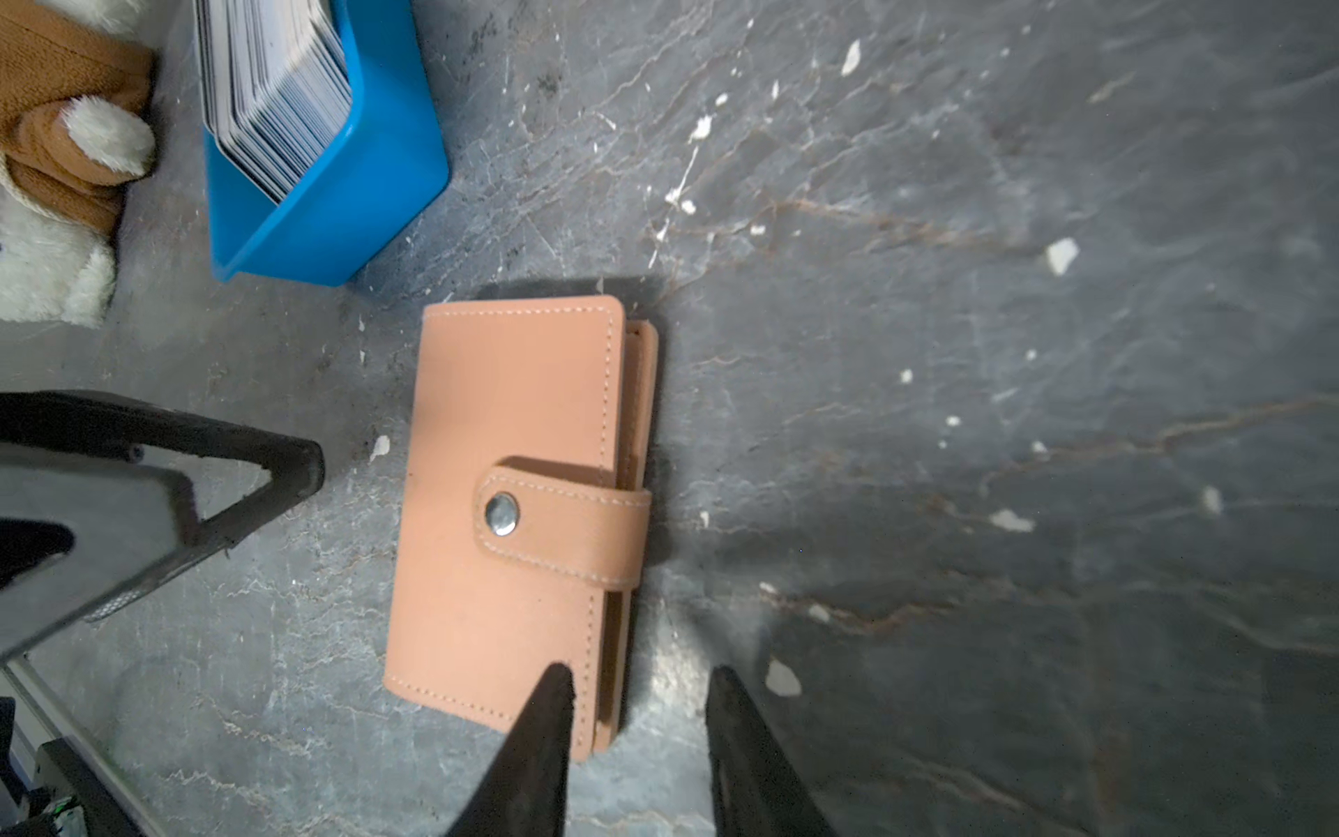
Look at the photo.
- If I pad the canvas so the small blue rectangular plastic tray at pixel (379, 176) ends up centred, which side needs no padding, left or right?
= right
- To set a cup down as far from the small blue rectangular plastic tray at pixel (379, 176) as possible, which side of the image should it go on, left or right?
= right
